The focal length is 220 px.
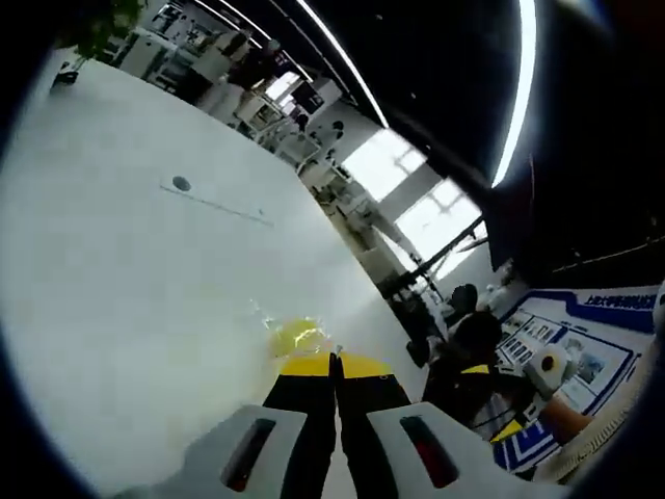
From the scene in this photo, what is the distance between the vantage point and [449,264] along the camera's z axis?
13.660ft

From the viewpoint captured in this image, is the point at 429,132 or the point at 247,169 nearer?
the point at 247,169

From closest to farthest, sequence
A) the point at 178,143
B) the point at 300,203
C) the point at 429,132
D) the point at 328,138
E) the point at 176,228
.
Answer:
the point at 176,228
the point at 178,143
the point at 300,203
the point at 328,138
the point at 429,132

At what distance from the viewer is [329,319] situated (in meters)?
0.437

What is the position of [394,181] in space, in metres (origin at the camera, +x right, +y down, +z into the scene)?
(1.405, -1.669, 5.043)

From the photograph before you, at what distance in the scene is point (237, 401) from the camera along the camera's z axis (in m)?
0.174

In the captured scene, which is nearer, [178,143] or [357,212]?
[178,143]

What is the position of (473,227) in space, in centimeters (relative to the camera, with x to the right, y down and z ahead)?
(67.0, -11.3, 92.6)

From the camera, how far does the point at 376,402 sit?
61 millimetres

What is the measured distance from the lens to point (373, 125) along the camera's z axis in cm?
540.3

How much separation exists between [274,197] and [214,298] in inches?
18.77

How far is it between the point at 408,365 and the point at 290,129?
3.162 m

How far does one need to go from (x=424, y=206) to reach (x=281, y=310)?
195.74 inches

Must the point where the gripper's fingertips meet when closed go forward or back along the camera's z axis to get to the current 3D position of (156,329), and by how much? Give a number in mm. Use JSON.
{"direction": "forward", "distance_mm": 30}

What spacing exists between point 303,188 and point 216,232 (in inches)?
29.87

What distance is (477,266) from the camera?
3924mm

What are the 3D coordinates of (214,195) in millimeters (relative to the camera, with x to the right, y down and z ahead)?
(-251, -112, 395)

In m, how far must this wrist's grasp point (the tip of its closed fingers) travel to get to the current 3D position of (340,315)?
0.373

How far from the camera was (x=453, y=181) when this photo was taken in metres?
4.442

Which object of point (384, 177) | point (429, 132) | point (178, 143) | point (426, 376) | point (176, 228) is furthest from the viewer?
point (384, 177)

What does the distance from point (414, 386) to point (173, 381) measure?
1.893ft

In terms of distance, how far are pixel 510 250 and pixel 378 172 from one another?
4715 mm

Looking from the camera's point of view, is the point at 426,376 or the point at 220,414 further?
the point at 426,376

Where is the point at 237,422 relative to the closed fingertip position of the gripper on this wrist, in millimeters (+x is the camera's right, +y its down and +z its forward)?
(-27, 1, -79)

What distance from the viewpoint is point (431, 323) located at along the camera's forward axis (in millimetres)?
817

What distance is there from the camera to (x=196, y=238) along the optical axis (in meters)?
0.288

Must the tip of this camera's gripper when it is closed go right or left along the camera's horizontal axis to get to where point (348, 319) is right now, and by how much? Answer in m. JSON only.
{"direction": "right", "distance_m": 0.031}
